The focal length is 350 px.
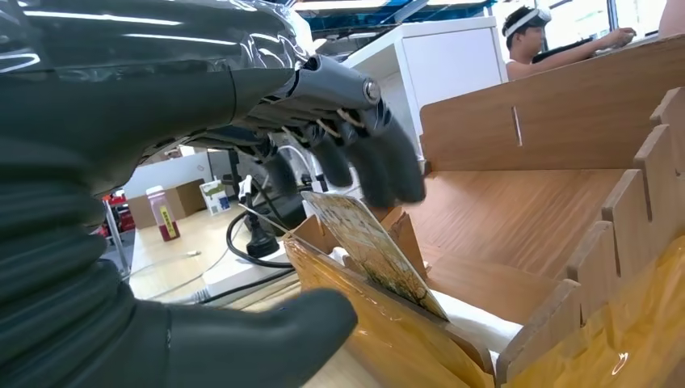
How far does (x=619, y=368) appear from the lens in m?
0.106

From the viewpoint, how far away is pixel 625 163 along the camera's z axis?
0.178 metres

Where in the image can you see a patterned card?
(372,246)
